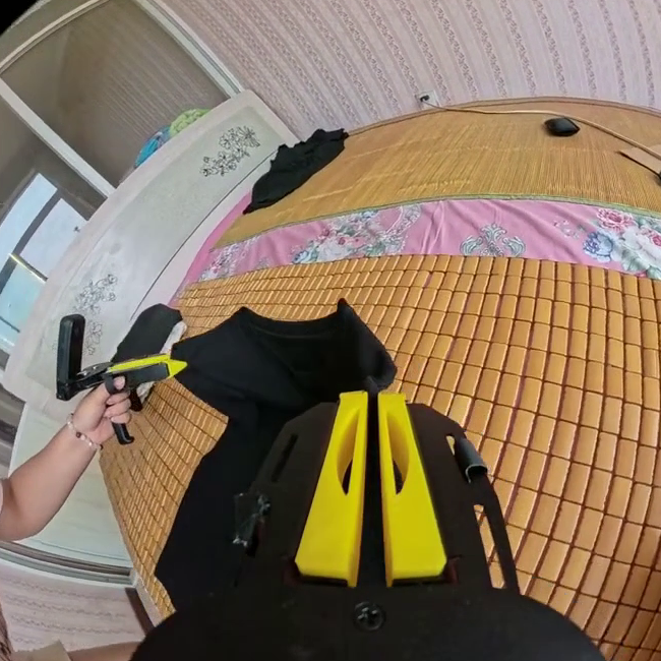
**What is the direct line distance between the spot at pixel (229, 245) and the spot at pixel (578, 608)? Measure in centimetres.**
The distance is about 142.5 cm.

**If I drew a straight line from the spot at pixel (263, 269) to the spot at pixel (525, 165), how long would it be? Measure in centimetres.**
About 72.3 cm.

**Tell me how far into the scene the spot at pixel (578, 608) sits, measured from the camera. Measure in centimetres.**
Close to 10.3 cm.

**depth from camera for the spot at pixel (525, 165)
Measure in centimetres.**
Roughly 52.0 cm from the viewpoint.

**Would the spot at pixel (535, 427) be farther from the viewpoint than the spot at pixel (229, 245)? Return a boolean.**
False

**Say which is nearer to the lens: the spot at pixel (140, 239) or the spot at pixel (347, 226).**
Should be the spot at pixel (347, 226).

